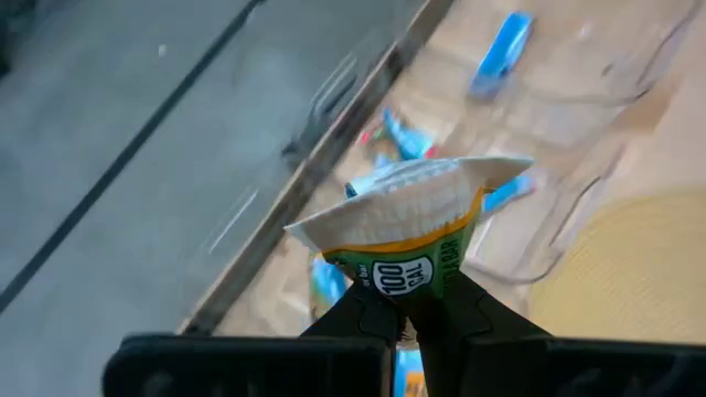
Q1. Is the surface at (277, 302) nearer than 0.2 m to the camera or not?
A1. nope

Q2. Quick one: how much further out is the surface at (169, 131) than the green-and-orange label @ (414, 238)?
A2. about 1.528 m

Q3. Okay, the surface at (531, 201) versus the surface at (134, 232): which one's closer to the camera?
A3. the surface at (531, 201)

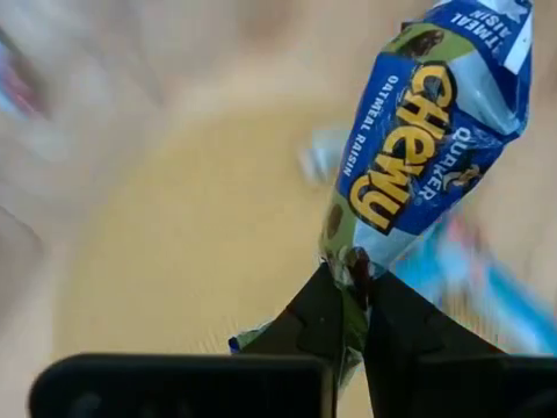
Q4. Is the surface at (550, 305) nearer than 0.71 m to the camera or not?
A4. yep

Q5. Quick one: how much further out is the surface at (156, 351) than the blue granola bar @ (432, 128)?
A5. about 0.229 m

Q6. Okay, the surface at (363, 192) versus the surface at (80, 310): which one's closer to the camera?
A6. the surface at (363, 192)

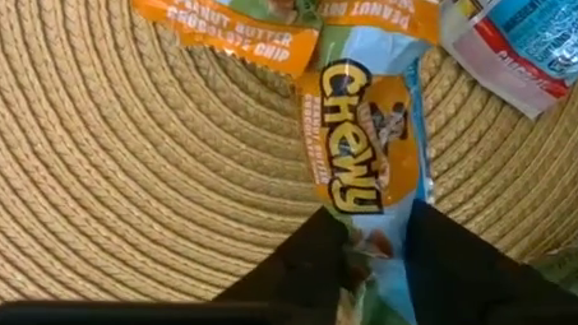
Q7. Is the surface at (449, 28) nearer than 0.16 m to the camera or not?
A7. yep

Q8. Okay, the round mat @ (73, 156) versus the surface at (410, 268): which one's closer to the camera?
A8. the surface at (410, 268)

